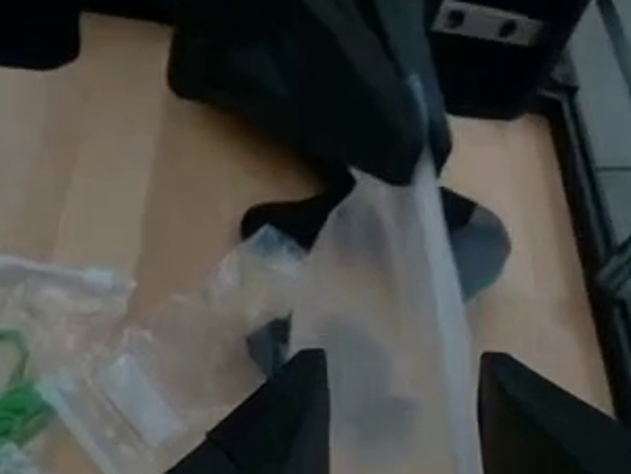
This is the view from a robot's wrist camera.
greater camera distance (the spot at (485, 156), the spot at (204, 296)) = spot at (485, 156)
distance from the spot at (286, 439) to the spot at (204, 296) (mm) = 306
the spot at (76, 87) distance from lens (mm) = 432
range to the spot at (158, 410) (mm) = 332
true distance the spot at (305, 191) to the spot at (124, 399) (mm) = 174
